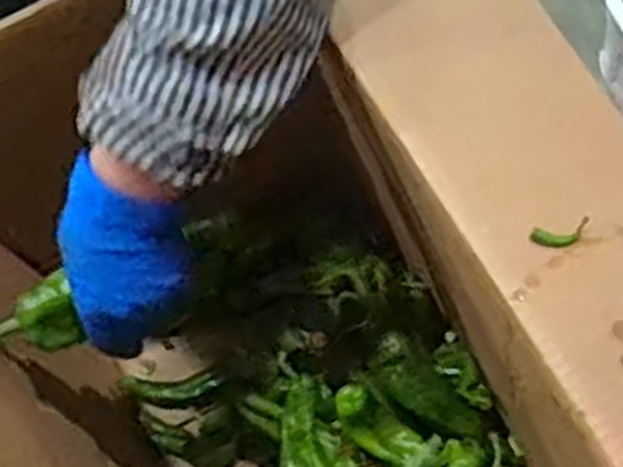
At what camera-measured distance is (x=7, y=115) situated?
746mm

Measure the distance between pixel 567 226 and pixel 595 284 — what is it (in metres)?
0.038

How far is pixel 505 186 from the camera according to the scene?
0.527 meters

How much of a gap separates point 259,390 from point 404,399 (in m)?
0.141

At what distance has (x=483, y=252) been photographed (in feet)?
1.645

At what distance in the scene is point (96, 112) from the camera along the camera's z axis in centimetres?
55.5

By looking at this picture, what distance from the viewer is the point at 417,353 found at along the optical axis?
0.756 metres

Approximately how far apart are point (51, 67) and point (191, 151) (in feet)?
0.794

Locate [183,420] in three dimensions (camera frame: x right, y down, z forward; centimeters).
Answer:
(-11.3, 17.2, 86.5)

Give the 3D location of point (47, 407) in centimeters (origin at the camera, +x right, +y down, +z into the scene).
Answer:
(-18.5, 12.7, 69.8)

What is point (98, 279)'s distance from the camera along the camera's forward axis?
1.998 ft

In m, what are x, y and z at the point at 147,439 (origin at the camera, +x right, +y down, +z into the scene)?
(-0.146, 0.190, 0.871)

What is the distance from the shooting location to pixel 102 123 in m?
0.552

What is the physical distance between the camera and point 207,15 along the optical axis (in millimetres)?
525

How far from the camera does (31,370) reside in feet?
2.334
